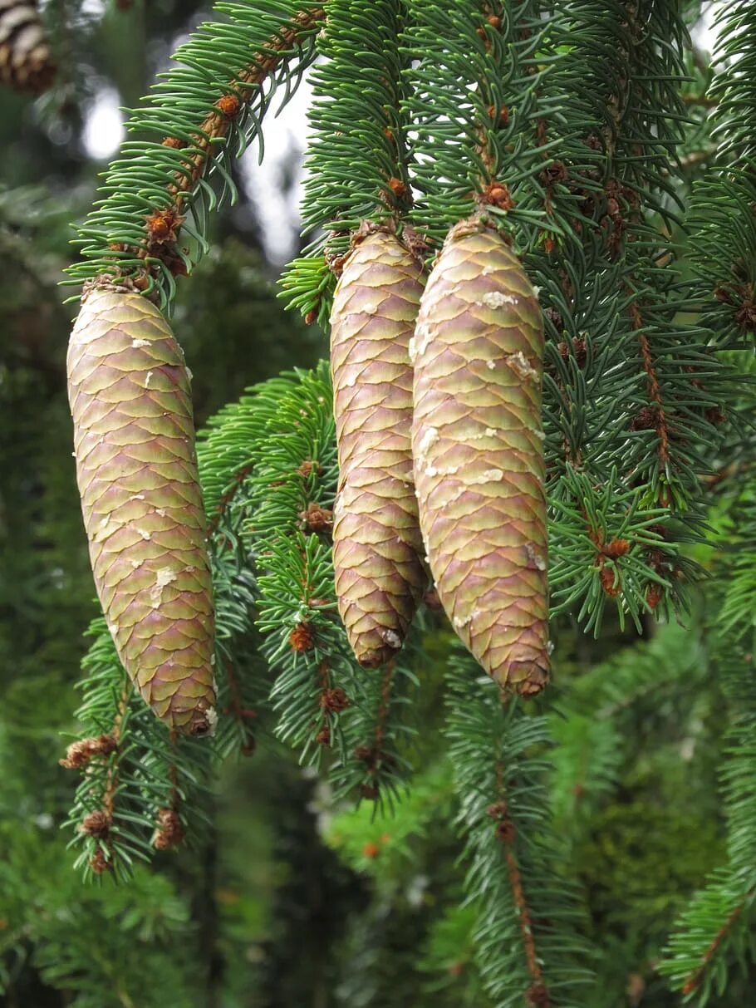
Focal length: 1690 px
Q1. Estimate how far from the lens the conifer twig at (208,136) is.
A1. approx. 44.2 centimeters

